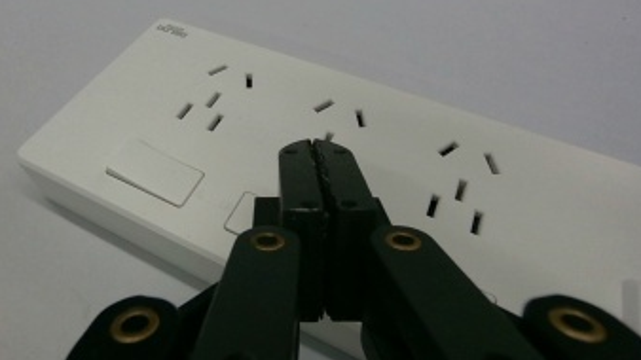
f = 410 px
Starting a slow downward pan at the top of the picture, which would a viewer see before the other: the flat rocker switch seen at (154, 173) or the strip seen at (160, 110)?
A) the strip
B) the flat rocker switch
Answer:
A) the strip
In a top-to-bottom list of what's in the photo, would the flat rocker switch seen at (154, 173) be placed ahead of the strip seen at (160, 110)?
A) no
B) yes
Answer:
A) no
